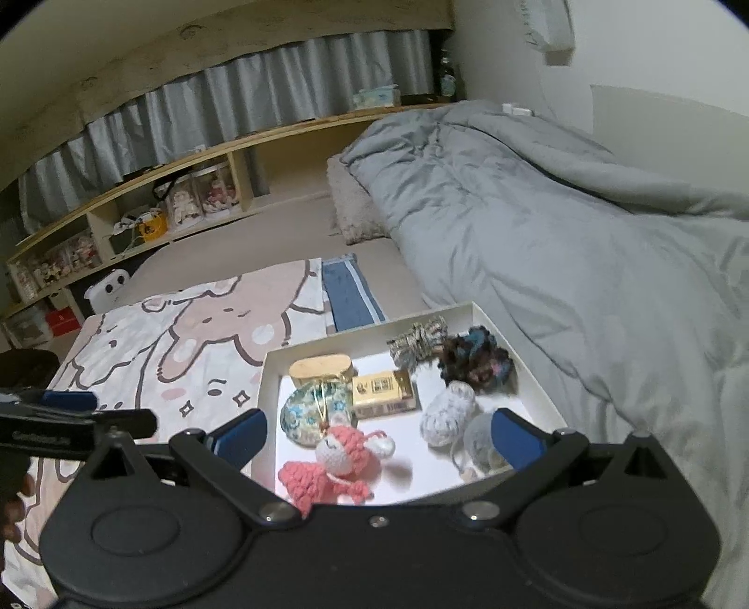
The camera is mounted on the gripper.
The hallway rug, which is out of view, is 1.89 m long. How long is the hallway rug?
1.89 m
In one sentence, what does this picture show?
It shows a bedroom with a white box of small craft-like items on a bed, seen from behind a black gripper.
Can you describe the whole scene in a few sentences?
A white open box of small items, including a pink crocheted toy, yarn and a floral pouch, sits on a bed beside a rumpled grey duvet and a blanket with cartoon animals. Behind it, a wooden shelf holding toys and clear boxes runs below a grey curtain. Black gripper parts fill the bottom of the view.
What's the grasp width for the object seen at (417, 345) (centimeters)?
I'd put it at 5 centimetres.
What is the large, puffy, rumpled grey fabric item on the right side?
It is a grey duvet.
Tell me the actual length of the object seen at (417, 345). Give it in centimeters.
9 centimetres.
